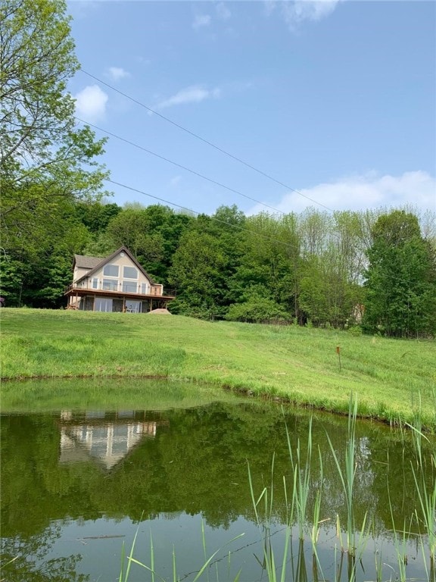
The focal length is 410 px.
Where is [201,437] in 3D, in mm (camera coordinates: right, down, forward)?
(-257, 2317, 6469)

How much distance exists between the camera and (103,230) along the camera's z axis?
53344mm

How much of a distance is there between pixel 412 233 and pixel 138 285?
90.5ft

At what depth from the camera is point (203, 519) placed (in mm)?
3646

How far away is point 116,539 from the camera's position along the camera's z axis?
10.4 feet

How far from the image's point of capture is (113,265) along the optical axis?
42000 millimetres

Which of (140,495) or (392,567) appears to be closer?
(392,567)

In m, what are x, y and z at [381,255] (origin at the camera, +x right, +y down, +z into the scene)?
(13.76, -2.96, 34.34)

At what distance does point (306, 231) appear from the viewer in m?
43.9

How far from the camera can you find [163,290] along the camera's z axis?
49.2m

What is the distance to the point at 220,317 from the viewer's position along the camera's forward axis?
45.6 meters

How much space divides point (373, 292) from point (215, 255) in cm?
1917

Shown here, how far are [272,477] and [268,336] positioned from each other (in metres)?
19.8

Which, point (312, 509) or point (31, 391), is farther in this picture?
point (31, 391)

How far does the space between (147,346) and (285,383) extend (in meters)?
6.23

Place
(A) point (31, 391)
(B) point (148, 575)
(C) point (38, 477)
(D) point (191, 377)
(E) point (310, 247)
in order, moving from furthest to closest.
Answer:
1. (E) point (310, 247)
2. (D) point (191, 377)
3. (A) point (31, 391)
4. (C) point (38, 477)
5. (B) point (148, 575)

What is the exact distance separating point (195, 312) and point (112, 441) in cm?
3825

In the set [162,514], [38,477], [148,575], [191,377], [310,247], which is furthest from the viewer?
[310,247]

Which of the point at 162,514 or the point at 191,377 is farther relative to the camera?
the point at 191,377

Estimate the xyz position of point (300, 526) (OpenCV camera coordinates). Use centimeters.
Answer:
(52, 148, 257)

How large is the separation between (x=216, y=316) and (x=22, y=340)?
32.2 meters

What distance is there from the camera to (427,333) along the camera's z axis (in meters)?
34.7

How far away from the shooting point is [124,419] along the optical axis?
7.45 meters
